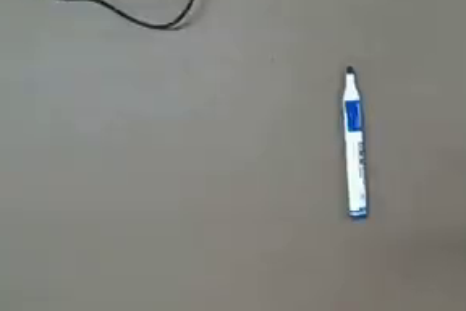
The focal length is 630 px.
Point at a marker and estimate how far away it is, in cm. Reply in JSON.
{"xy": [356, 143], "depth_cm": 56.5}
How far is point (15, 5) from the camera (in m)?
0.576
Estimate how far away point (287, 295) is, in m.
0.594
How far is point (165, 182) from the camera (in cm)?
58.7
